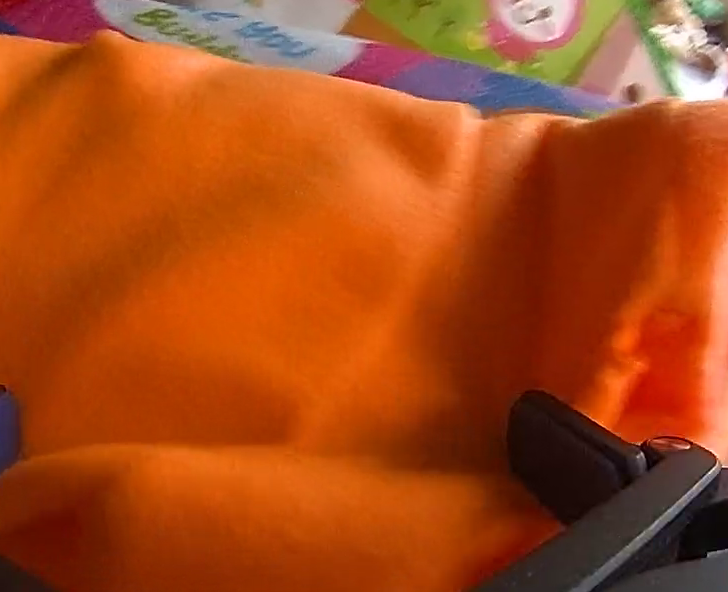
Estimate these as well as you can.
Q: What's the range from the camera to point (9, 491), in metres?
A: 0.104 m.
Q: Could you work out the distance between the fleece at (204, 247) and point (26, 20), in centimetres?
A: 27.0 cm.
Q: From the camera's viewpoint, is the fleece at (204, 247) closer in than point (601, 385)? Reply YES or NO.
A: NO.
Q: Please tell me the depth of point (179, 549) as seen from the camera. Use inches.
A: 4.0 in.
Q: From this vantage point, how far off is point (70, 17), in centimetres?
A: 34.3 cm.
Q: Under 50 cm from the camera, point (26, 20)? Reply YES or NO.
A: YES.
